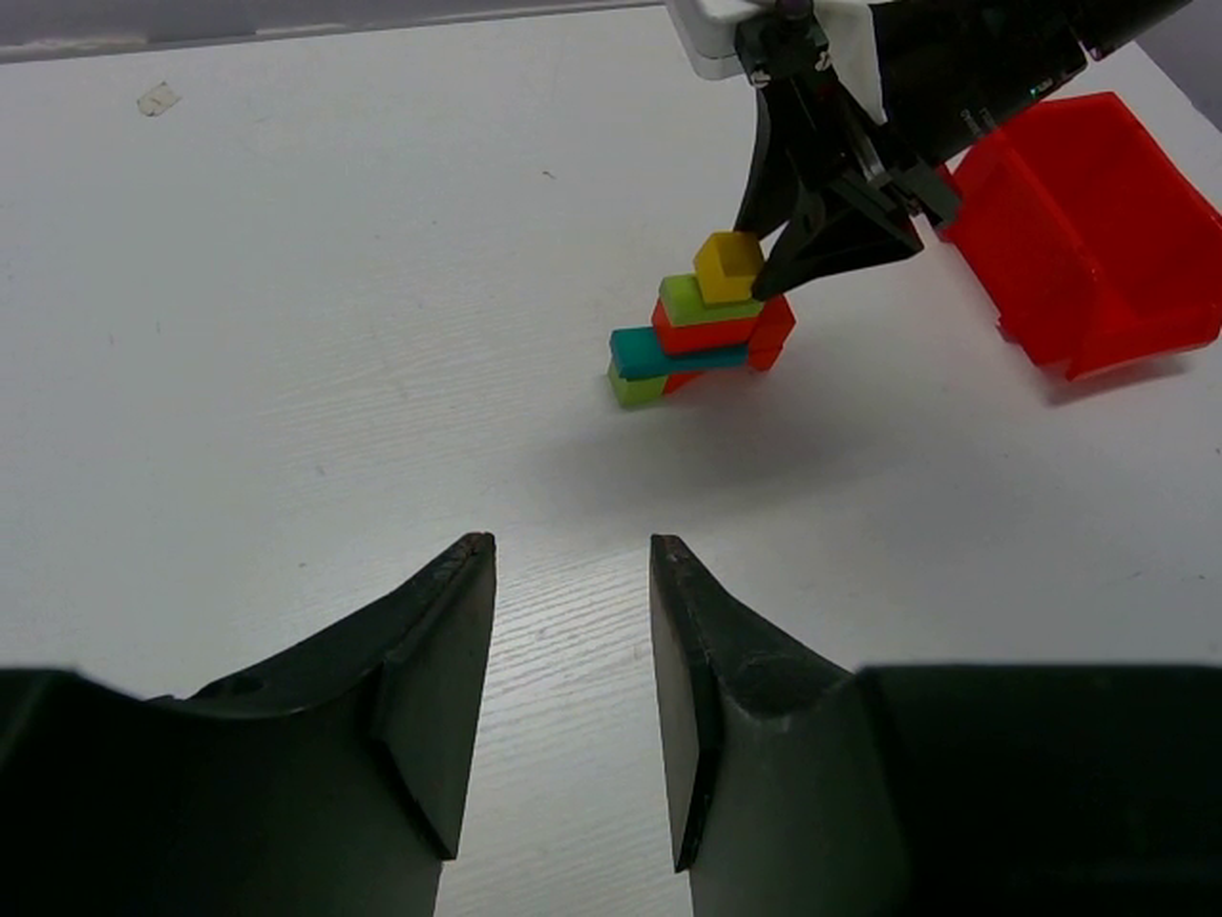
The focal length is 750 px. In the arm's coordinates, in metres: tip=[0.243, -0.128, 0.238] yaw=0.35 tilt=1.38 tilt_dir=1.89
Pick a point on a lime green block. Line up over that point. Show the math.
Lime green block: at (680, 297)
Spot straight below the gripper: (507, 732)
Error right in the image ~ 0.072 m
Error up in the image ~ 0.203 m
Image right, in the arm's axes = (cos(yaw), sin(yaw)) = (cos(0.35), sin(0.35)) = (0.939, 0.343)
Image up, in the arm's axes = (-sin(yaw), cos(yaw)) = (-0.343, 0.939)
Move = error right * image right + error up * image up = 0.072 * (0.939, 0.343) + 0.203 * (-0.343, 0.939) = (-0.002, 0.215) m
Goal = tip + move = (0.243, -0.128) + (-0.002, 0.215) = (0.241, 0.087) m
Length of the move = sqrt((-0.002)**2 + 0.215**2) = 0.215 m
Lined up already (within 0.02 m)? 0.215 >= 0.02, so no
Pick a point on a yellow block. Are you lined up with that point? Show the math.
Yellow block: at (732, 258)
Spot straight below the gripper: (507, 732)
Error right in the image ~ 0.089 m
Error up in the image ~ 0.204 m
Image right, in the arm's axes = (cos(yaw), sin(yaw)) = (cos(0.35), sin(0.35)) = (0.939, 0.343)
Image up, in the arm's axes = (-sin(yaw), cos(yaw)) = (-0.343, 0.939)
Move = error right * image right + error up * image up = 0.089 * (0.939, 0.343) + 0.204 * (-0.343, 0.939) = (0.014, 0.222) m
Goal = tip + move = (0.243, -0.128) + (0.014, 0.222) = (0.257, 0.094) m
Length of the move = sqrt(0.014**2 + 0.222**2) = 0.222 m
Lined up (within 0.02 m)? 0.222 >= 0.02, so no
